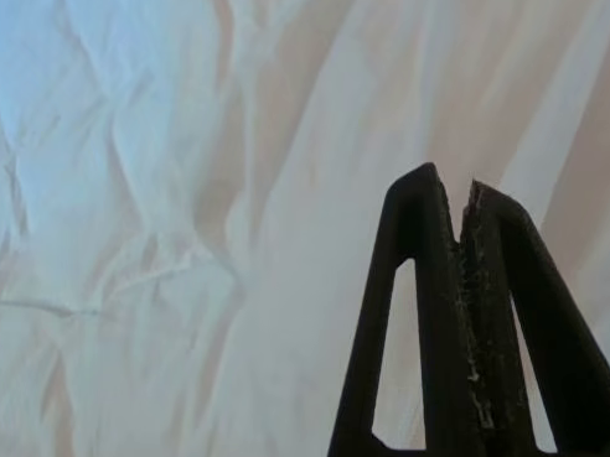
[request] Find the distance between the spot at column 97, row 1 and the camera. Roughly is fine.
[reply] 27 in.
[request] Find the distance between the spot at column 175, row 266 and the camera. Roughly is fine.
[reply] 19 in.
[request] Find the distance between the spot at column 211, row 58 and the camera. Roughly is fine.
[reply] 15 in.
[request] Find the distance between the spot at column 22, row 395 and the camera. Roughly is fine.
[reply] 22 in.
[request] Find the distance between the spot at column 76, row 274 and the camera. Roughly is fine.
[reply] 22 in.
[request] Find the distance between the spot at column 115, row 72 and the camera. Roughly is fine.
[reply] 25 in.
